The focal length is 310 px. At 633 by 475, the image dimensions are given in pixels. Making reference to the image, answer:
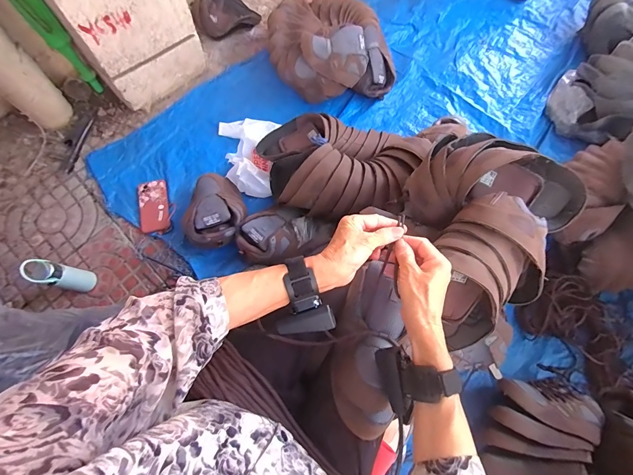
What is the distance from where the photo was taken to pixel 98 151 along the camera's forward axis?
100.7 cm

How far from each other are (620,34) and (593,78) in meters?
0.293

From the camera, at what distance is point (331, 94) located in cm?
99.6

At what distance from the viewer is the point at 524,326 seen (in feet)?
2.666

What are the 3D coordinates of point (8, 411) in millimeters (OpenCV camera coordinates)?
(-184, 104, 185)

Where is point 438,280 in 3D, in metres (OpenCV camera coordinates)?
(0.137, 0.049, 0.350)

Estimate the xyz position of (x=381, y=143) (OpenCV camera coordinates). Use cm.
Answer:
(18.2, -26.3, 86.5)

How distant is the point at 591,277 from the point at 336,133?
0.762 metres

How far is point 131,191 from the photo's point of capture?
951 mm

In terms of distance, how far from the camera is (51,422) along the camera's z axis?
190 millimetres

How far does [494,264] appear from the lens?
47.4cm

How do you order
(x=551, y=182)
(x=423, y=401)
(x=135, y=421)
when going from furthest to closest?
(x=551, y=182), (x=423, y=401), (x=135, y=421)

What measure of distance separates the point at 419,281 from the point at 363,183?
43.9 centimetres

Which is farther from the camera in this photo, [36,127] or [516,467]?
[36,127]

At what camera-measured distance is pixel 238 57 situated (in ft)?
3.743

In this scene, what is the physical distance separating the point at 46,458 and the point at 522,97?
1462 millimetres

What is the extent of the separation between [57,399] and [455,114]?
4.067 feet

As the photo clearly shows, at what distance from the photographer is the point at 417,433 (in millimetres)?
321

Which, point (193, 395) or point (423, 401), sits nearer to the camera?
point (423, 401)

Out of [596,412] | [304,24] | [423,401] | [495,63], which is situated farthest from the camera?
[495,63]

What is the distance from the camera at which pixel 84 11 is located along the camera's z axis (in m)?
0.764

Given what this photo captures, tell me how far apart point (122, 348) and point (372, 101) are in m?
1.063

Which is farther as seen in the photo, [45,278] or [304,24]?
[304,24]
